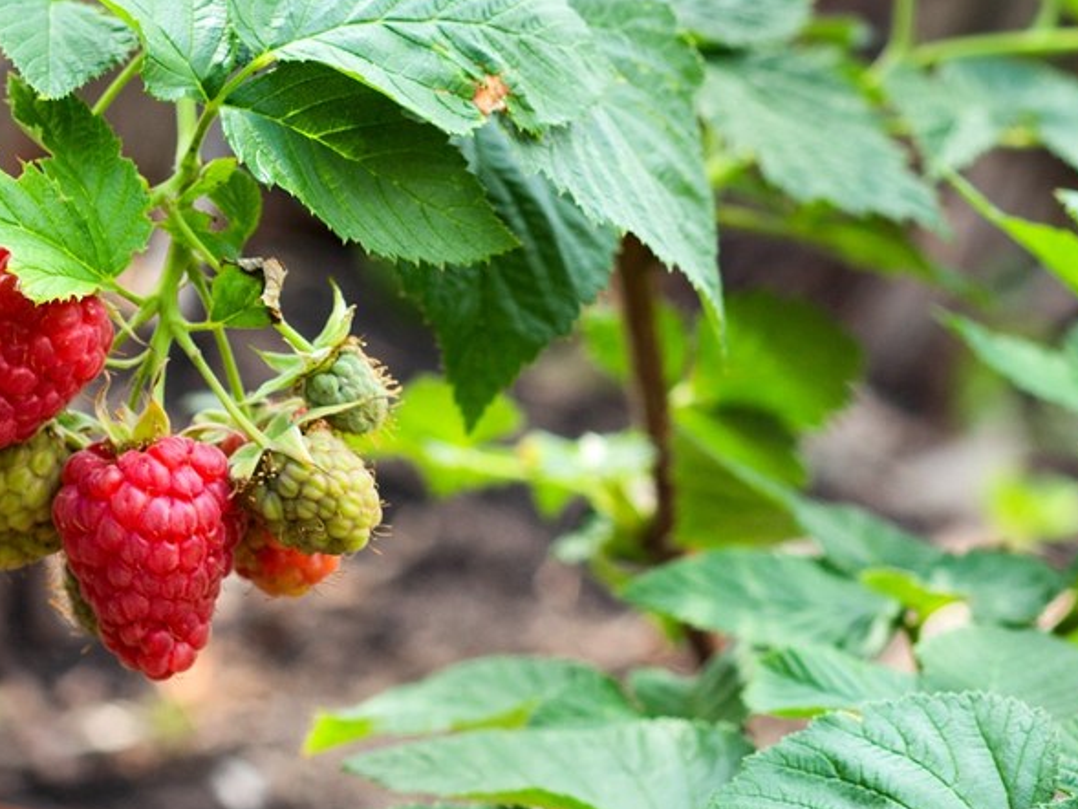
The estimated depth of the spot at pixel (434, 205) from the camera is 26.1 cm.
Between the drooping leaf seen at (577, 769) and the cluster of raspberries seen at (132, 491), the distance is 6.3 cm.
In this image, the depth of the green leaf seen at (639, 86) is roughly 28.1 cm.
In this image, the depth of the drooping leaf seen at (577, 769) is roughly 29.3 cm.
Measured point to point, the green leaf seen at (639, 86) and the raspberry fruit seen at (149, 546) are 7.1 cm apart.
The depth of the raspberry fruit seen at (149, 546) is 26.0 cm.
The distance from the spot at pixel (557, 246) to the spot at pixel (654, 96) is 2.1 cm.
